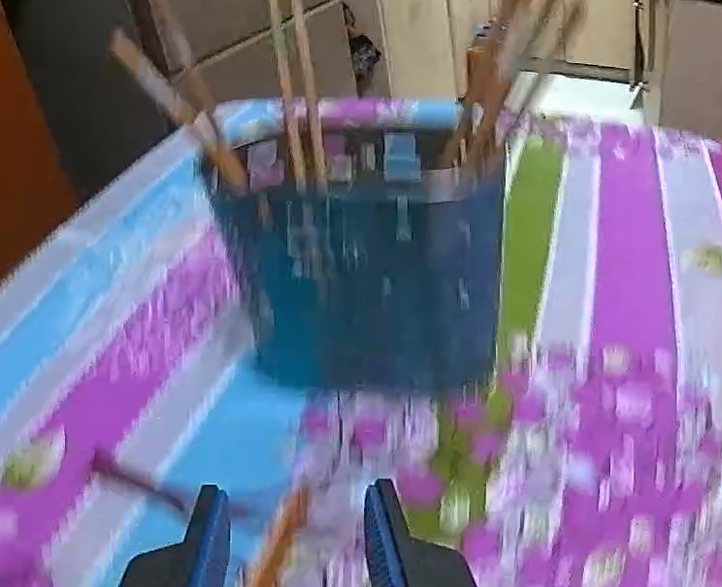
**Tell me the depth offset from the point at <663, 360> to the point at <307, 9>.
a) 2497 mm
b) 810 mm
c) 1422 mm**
b

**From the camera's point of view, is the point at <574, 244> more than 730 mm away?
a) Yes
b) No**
b

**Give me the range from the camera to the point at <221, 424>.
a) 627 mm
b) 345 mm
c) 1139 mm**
b

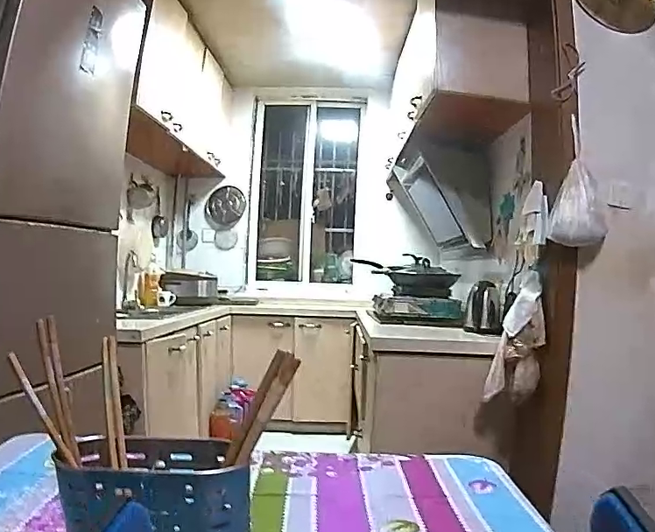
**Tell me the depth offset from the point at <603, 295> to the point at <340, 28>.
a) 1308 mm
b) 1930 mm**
a

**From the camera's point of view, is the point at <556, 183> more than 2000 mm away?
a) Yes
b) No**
b

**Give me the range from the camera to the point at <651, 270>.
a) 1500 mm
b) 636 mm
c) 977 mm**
a

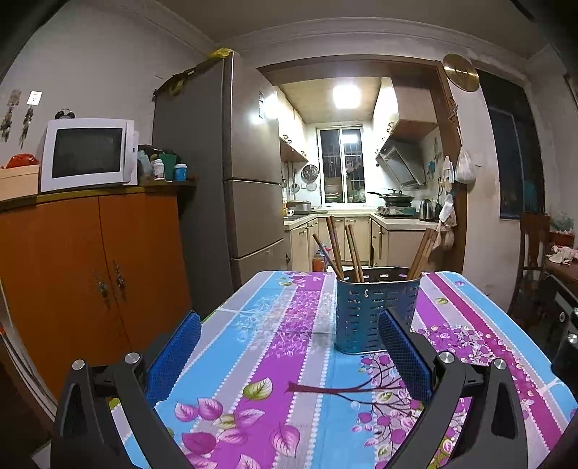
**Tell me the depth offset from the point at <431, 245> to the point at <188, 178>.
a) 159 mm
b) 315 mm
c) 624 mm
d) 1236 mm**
c

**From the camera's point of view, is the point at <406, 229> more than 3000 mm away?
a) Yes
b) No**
b

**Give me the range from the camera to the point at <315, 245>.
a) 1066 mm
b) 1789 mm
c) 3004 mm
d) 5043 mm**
c

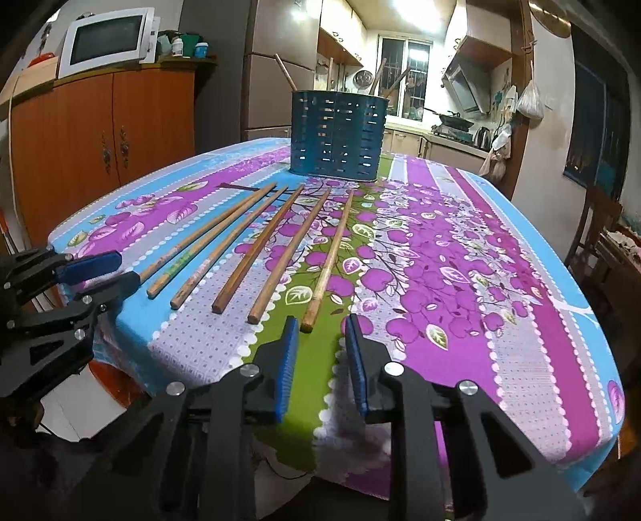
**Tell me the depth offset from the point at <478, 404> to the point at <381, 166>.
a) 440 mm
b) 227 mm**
a

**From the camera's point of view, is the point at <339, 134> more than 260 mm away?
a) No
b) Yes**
b

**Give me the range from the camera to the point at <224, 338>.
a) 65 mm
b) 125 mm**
b

